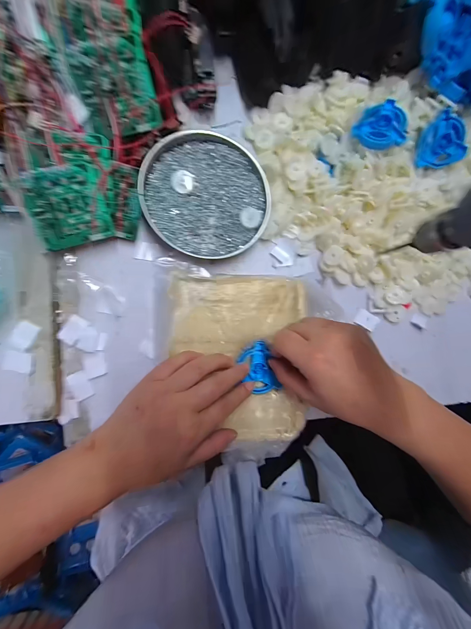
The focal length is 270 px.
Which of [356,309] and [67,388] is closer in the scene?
[67,388]

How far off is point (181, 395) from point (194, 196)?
0.706ft

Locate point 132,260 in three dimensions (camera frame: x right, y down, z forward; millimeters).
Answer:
(-114, -60, 299)

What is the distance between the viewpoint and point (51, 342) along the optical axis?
0.282 metres

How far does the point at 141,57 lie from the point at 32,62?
0.092 m

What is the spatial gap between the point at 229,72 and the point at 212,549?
0.467 metres

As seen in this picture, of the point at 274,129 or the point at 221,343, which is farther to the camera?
the point at 274,129

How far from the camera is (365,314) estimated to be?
335 mm

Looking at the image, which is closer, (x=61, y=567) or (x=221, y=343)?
(x=221, y=343)

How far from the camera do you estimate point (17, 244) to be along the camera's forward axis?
266 millimetres

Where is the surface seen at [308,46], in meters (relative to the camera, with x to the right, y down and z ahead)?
(0.082, -0.302, 0.302)

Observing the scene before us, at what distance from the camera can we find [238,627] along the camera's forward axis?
152 millimetres

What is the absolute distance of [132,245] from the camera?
298 millimetres

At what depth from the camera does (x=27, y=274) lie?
274mm

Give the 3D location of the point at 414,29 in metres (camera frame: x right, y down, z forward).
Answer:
(0.183, -0.290, 0.273)

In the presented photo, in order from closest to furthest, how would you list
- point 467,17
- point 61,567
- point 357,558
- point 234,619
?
point 234,619
point 357,558
point 467,17
point 61,567

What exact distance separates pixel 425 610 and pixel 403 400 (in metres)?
0.138

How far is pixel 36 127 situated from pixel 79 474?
30.4 centimetres

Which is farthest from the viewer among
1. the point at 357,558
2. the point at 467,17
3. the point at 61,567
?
the point at 61,567

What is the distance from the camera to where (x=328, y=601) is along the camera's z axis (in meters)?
0.177

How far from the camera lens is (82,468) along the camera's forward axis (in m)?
0.219

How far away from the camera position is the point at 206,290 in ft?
0.943

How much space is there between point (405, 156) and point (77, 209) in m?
0.367
